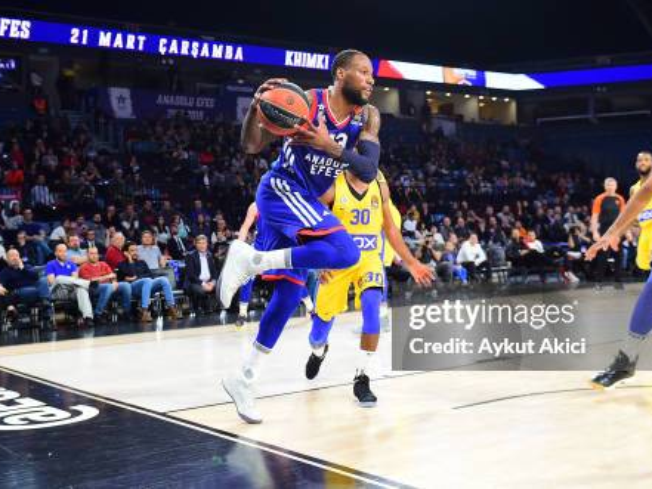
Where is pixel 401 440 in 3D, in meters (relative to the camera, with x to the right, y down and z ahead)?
(0.36, 0.94, 3.71)

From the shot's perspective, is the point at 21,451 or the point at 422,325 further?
the point at 422,325

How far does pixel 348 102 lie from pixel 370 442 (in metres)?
1.77

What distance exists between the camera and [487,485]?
299 cm

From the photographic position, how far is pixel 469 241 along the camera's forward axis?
14.6 meters

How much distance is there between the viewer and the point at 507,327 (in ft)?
28.1

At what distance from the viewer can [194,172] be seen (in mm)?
17350

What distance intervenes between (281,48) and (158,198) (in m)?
10.3

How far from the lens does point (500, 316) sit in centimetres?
940

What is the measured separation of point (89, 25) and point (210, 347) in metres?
15.7

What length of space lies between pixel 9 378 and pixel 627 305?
7.91 metres

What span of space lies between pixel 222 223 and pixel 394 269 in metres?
2.89

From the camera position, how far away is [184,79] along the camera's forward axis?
81.7 ft

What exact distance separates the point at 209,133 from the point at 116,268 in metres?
9.72

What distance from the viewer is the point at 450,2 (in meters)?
28.8

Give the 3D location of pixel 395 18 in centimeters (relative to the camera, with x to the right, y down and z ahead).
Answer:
(256, -835, 2871)

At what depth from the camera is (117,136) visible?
63.6 feet

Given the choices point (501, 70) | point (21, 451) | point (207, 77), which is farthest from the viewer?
point (501, 70)

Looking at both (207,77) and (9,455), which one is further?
(207,77)

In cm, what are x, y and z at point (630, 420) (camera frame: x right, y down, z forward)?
(157, 91, 403)

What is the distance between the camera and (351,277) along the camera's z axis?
17.4 feet

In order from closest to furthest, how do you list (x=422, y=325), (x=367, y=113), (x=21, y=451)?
(x=21, y=451)
(x=367, y=113)
(x=422, y=325)

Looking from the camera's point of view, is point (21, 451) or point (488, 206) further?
point (488, 206)
